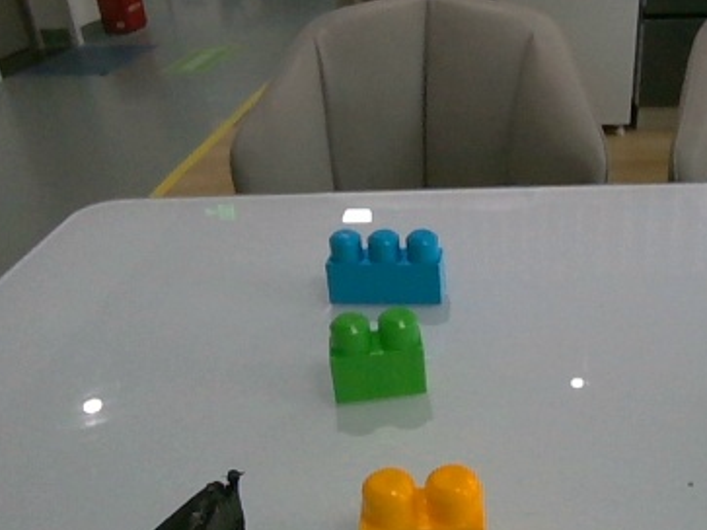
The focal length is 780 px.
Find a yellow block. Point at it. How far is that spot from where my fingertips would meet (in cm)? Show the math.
Where the fingertips would meet: pixel (536, 469), depth ≈ 10.2 cm
Yellow block: pixel (423, 525), depth ≈ 38.5 cm
Ahead = object depth − fingertip depth = 38.5 − 10.2 = 28.3 cm
Right of the fingertips ≈ -3.1 cm
Down from the fingertips ≈ 8.7 cm
Distance = √(ahead² + right² + down²) = √(28.3² + (-3.1)² + 8.7²) = 29.8 cm
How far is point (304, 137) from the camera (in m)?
1.020
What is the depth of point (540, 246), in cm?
75.6
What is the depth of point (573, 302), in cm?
65.5
